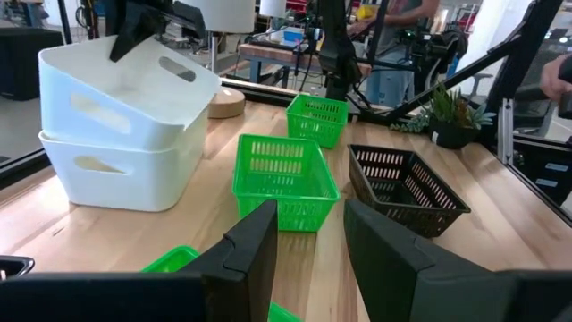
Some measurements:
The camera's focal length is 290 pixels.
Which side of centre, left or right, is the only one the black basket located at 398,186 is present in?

right

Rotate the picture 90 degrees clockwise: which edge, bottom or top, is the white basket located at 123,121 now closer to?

top

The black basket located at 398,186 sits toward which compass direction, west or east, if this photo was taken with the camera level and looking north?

east

